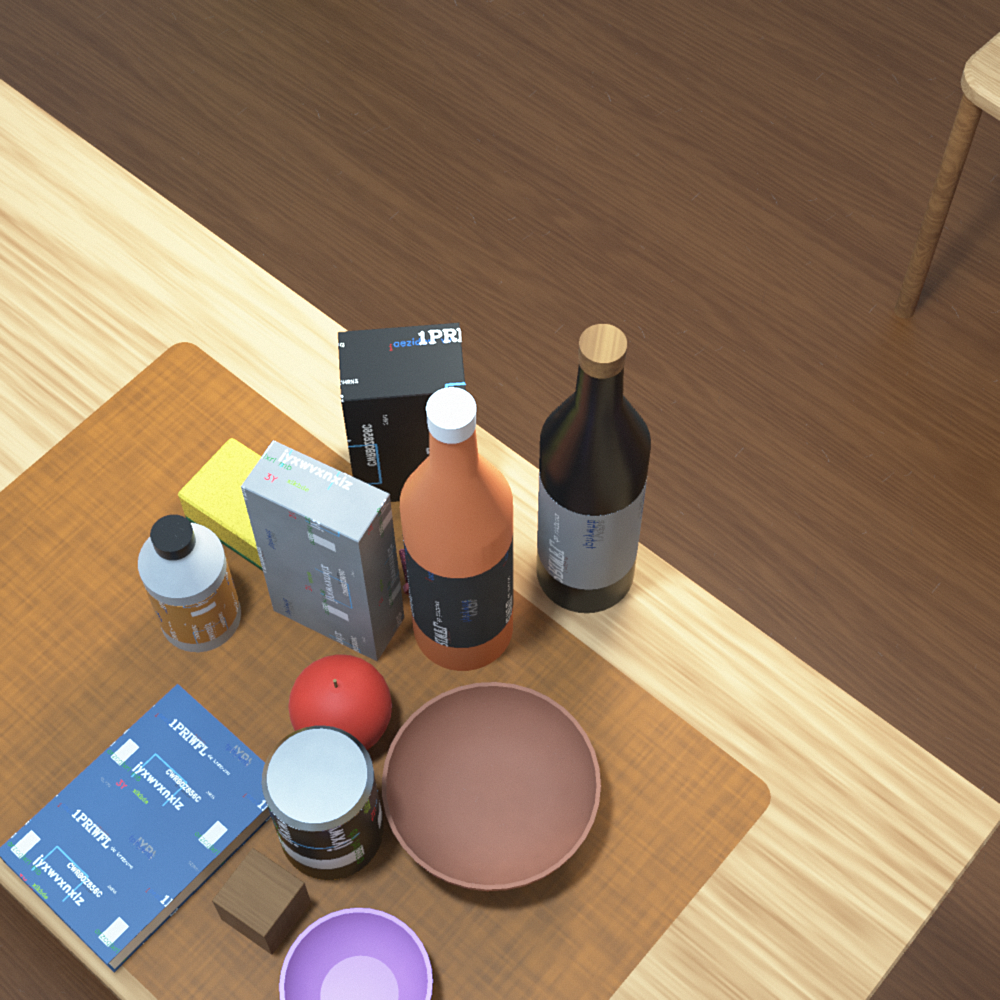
What's the camera depth reading for the bowl @ 491,786 (metres)?
Answer: 1.2 m
Estimate depth: the book @ 142,827. Use metres.
Answer: 1.2 m
is the box @ 394,396 further away than 2 m from cam
(Y/N)
Answer: N
The spot at pixel 731,274 vs the spot at pixel 522,797: how much deeper into the scene is the first (metres)?
Answer: 1.2 m
Report the depth value at the spot at pixel 365,756. Use metres.
Answer: 1.1 m
